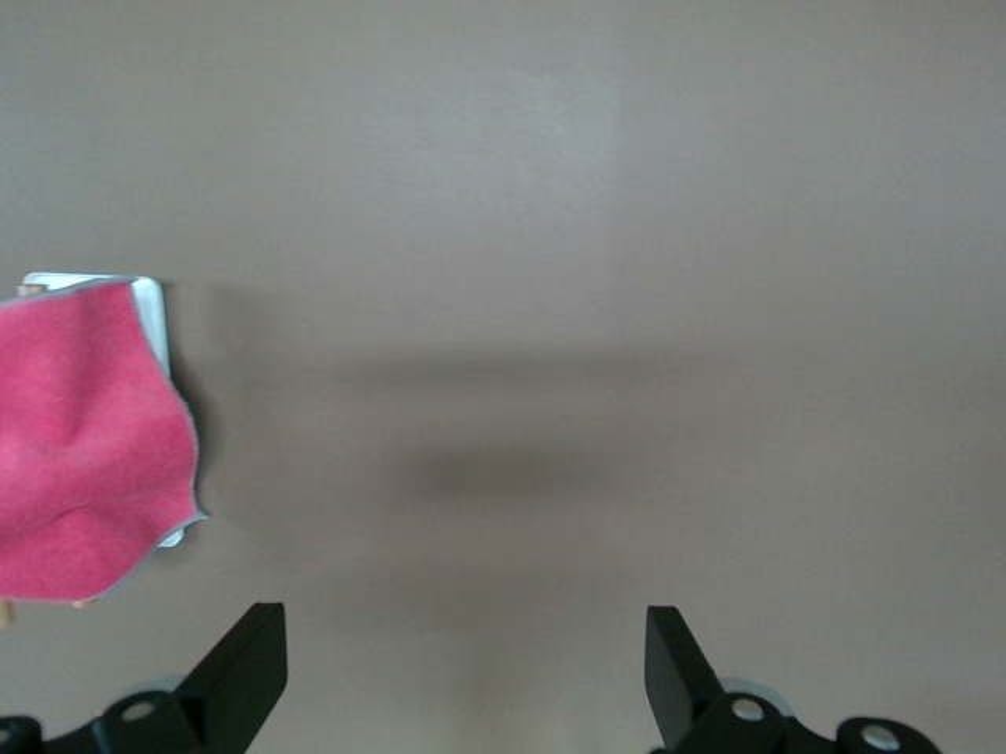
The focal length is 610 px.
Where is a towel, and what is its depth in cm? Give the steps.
Position in the image: (96, 424)
Endpoints: (101, 283), (101, 594)
Size in the image = 594 - 283 = 311 px
Physical size ~ 23.6 cm
Depth = focal length * physical size / size in the image = 610 * 23.6 / 311 = 46.3 cm
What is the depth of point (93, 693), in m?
0.592
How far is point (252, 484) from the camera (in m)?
0.536
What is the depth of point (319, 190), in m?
0.473
